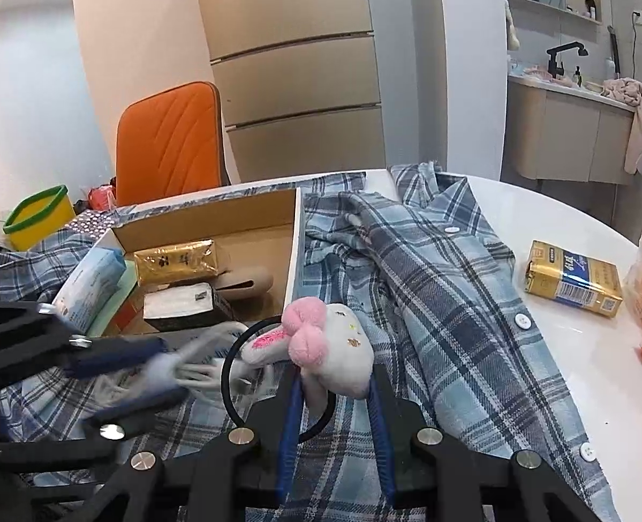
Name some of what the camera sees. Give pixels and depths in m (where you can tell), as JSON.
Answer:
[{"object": "cardboard box", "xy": [227, 222], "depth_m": 0.341}, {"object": "plush rabbit hair tie", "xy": [329, 349]}]

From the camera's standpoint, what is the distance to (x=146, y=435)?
170 millimetres

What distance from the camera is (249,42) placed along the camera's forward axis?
848 millimetres

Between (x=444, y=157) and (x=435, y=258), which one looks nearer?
(x=435, y=258)

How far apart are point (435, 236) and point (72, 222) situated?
533 millimetres

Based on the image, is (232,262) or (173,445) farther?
(232,262)

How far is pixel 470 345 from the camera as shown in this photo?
0.522ft

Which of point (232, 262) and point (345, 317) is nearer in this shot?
point (345, 317)

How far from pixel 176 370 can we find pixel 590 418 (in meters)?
0.242

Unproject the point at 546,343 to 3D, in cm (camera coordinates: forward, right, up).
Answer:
(18.4, 15.7, -5.5)

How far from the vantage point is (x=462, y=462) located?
0.062 meters

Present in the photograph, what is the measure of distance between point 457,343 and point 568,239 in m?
0.231

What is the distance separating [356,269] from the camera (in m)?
0.266

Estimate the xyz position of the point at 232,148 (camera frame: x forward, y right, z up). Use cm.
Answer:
(106.8, -30.6, 39.2)

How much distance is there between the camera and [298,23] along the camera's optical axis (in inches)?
31.99

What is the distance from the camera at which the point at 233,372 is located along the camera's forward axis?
142 millimetres

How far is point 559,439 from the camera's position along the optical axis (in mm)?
121

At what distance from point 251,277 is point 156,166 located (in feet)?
1.647
